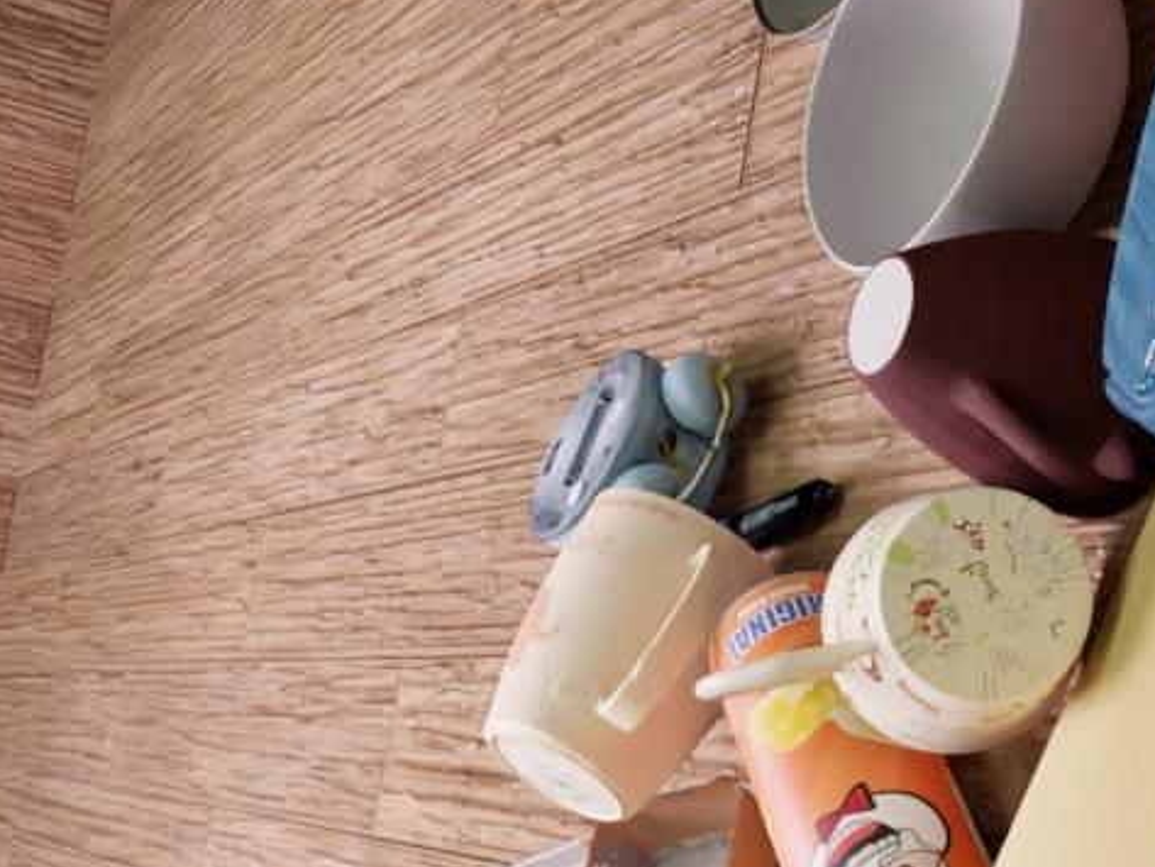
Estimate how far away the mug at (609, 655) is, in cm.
82.1
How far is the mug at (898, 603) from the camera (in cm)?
64.4
